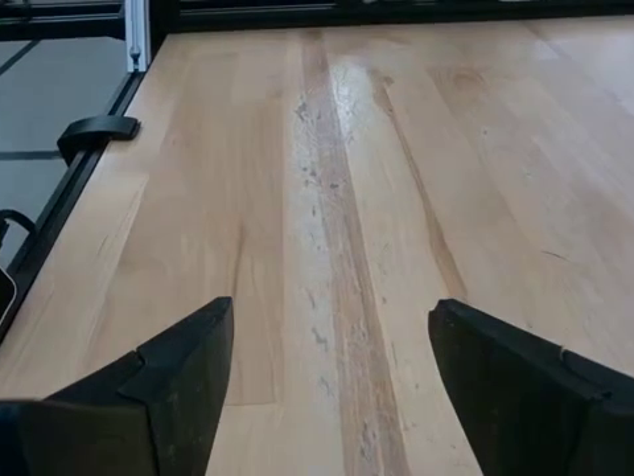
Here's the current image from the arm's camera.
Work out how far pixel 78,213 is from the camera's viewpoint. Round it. Maybe 10 in.
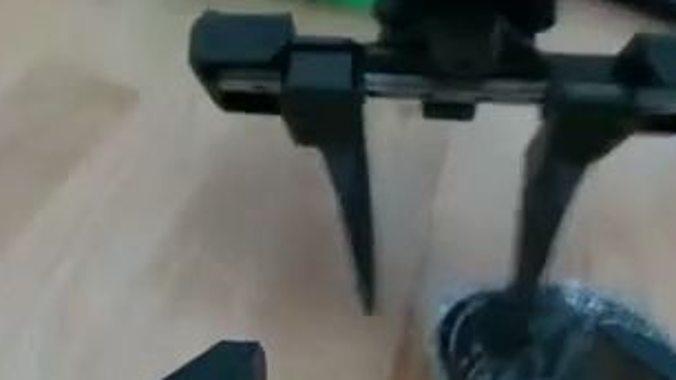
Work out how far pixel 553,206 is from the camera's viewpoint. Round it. Maybe 9 in.
